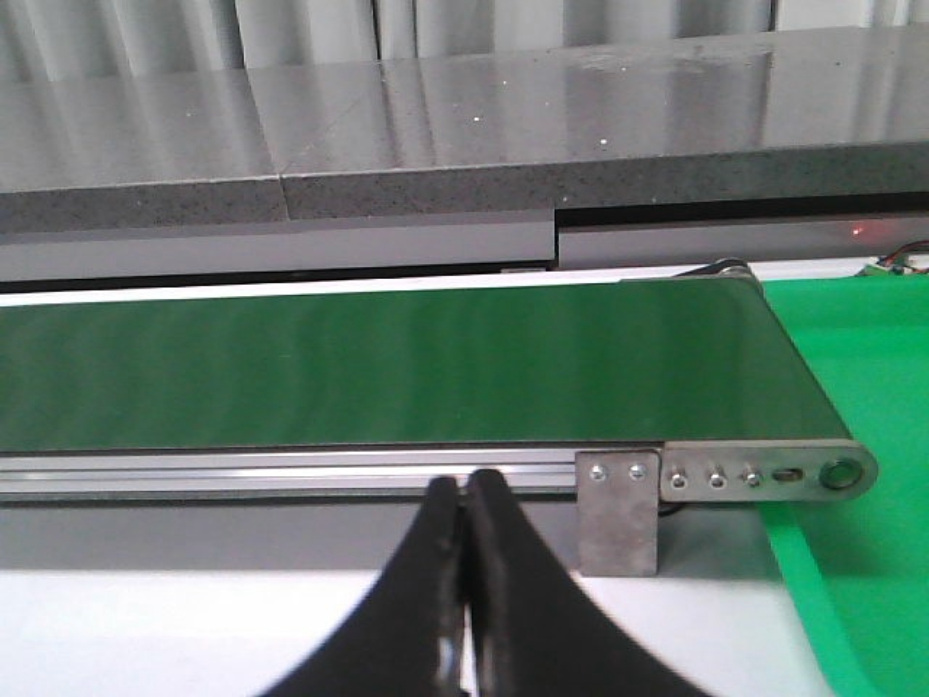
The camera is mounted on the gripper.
Figure out if the end effector must move up or down in its own image frame to point at the green tray at <852, 558>.
Answer: down
left or right of the jaws: the green tray at <852, 558>
Answer: right
find the forward offset of the green tray at <852, 558> from the fingertips along the gripper's pointing direction
A rough figure will do.
Answer: 0.17 m
